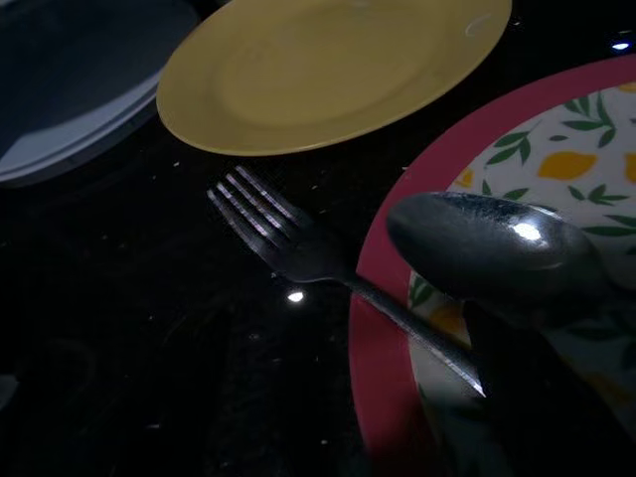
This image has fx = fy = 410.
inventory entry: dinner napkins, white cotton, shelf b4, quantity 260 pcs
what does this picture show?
it shows a fork and a spoon with a few plates on a dark, glossy surface.
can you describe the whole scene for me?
it's a dimly lit view of some tableware on a shiny black surface. a spoon rests over a plate with a red rim and a lemon and leaf pattern, and a fork leans across the plate's edge. there's a plain yellow plate at the top and part of a pale dish or plate in the upper left corner.
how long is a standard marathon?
about 42.2 km
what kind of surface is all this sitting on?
it's a dark, shiny surface with small specks that reflects the light.
checking depth order, the spoon at (497, 255) or the surface at (351, 182) nearer the camera?
spoon at (497, 255)
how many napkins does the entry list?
260 pcs
